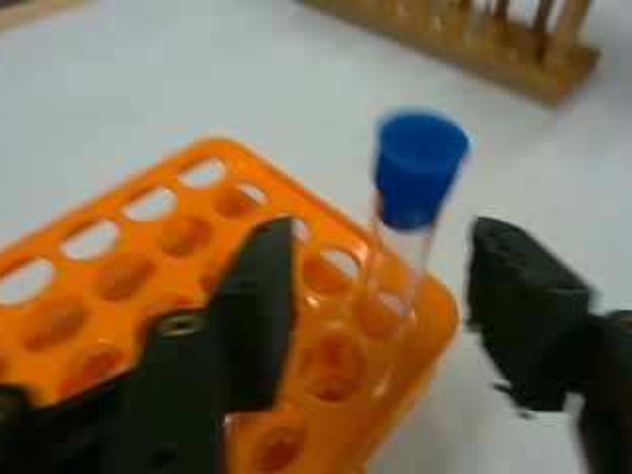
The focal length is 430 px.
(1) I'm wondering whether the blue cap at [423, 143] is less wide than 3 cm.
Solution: Yes.
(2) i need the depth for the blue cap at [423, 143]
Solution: That's 8 cm.
